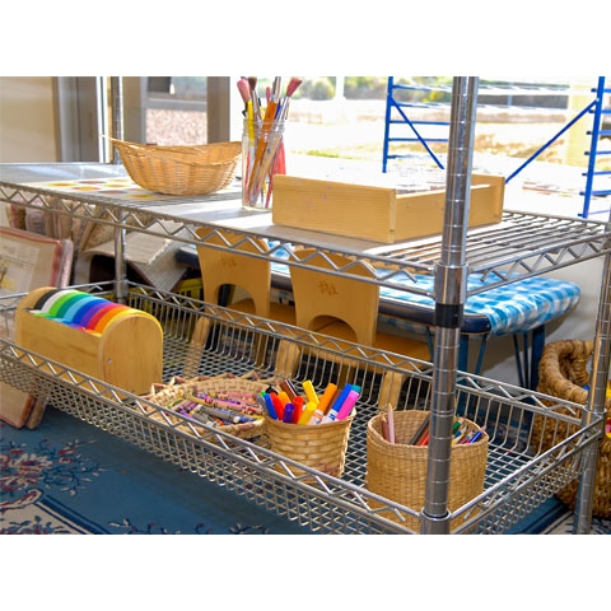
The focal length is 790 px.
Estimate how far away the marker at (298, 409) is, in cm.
145.1
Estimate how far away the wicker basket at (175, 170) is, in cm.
163.5
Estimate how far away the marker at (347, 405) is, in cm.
145.8
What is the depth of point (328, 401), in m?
1.49
